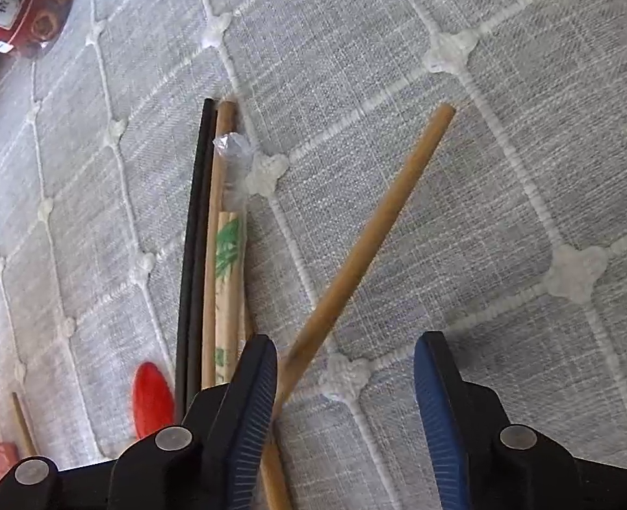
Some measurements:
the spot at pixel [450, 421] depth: 0.084 m
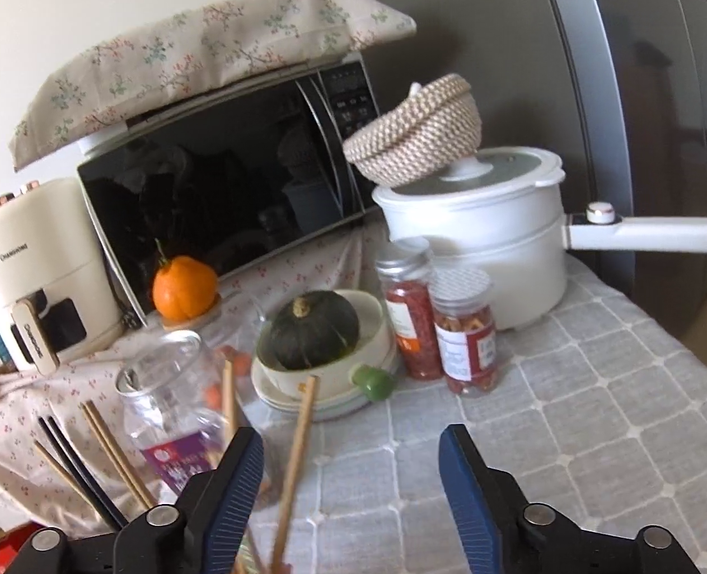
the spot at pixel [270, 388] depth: 0.434 m
